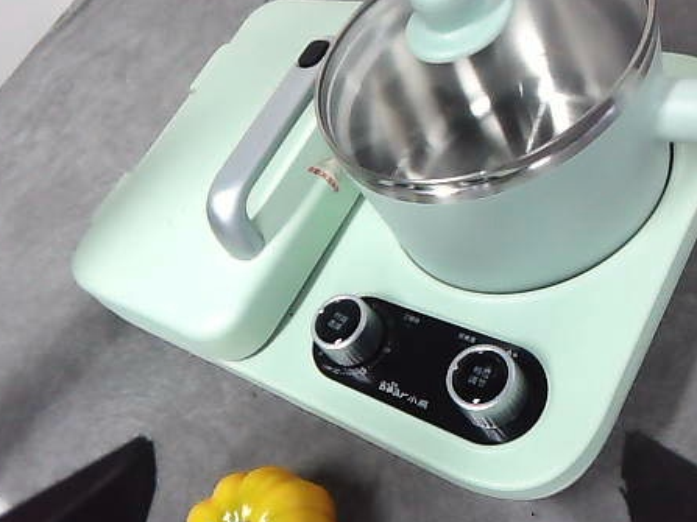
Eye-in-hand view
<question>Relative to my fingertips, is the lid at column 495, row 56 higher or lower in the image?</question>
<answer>higher</answer>
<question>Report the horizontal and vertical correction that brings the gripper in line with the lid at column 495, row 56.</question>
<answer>right 0.045 m / up 0.056 m</answer>
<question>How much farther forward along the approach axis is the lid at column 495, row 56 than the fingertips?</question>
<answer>around 0.212 m</answer>
